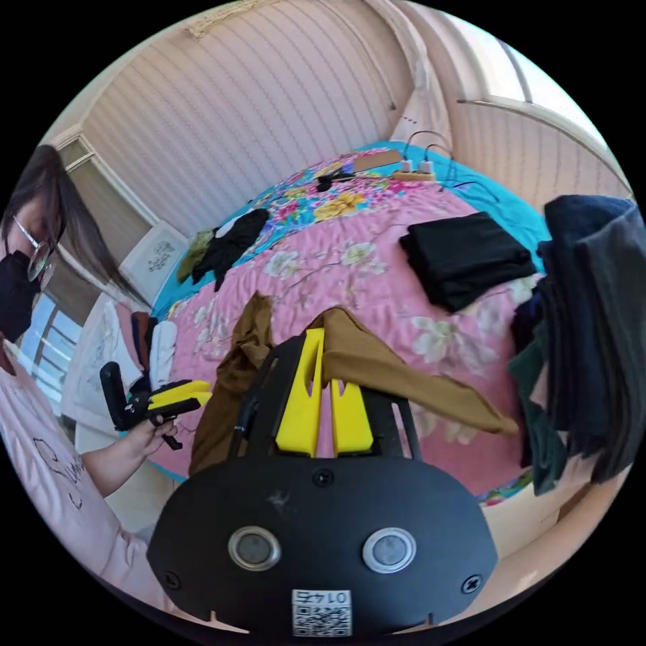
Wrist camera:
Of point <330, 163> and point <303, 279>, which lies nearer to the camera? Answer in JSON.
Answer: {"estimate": "point <303, 279>"}
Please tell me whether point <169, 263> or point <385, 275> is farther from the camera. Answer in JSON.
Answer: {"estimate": "point <169, 263>"}
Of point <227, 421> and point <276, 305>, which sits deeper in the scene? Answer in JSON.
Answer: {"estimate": "point <276, 305>"}
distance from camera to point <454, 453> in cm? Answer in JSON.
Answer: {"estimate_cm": 20.2}
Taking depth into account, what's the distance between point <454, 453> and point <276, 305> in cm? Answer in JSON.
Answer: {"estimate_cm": 50.7}
